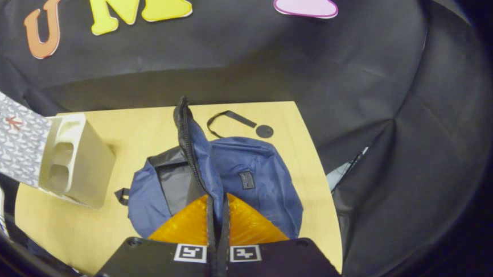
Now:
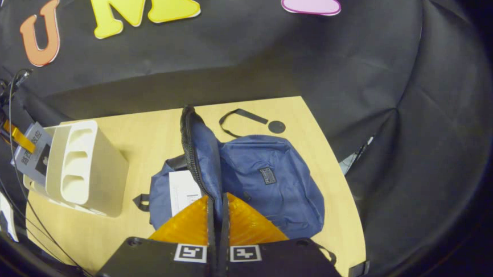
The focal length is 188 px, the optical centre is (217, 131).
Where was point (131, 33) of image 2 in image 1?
[126, 30]
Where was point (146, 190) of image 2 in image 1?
[128, 184]
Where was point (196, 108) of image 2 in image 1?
[188, 106]
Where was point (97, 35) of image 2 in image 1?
[94, 31]
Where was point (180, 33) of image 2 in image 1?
[172, 33]
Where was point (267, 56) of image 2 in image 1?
[258, 58]
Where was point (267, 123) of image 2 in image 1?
[255, 126]
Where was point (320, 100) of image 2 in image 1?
[313, 107]
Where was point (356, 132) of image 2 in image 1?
[350, 141]
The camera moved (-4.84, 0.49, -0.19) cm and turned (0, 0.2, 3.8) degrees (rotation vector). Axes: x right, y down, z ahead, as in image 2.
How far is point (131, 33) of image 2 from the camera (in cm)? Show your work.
Same point in image 1: (126, 30)
Lens distortion: too large to triangulate
Depth: about 47.4 cm
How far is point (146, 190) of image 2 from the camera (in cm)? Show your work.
Same point in image 1: (128, 184)
Lens distortion: too large to triangulate
Depth: about 49.6 cm
